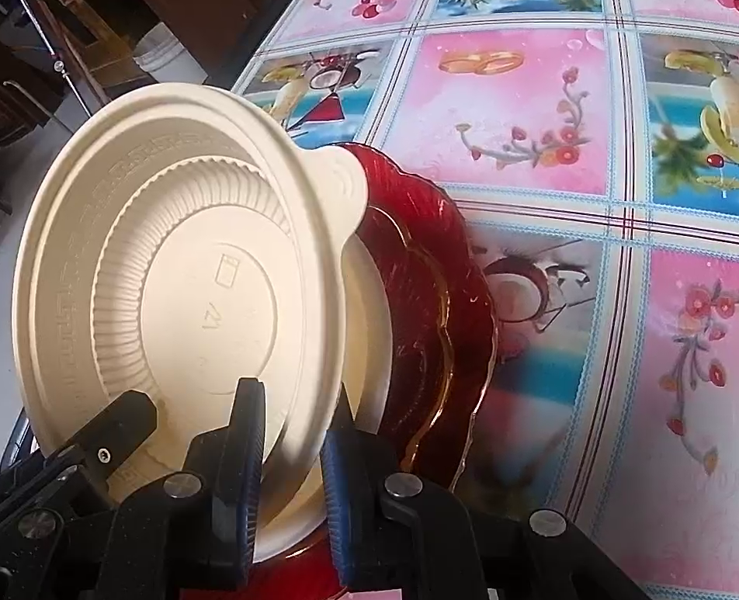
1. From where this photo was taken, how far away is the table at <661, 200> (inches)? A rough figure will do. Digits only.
7
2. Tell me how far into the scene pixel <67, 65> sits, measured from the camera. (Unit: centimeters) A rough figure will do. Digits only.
159
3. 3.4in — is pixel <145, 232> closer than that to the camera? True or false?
false
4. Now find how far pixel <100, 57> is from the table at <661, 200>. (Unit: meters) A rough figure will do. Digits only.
2.42
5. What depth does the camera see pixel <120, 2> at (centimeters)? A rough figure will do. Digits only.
158
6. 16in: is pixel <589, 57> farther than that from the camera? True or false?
false
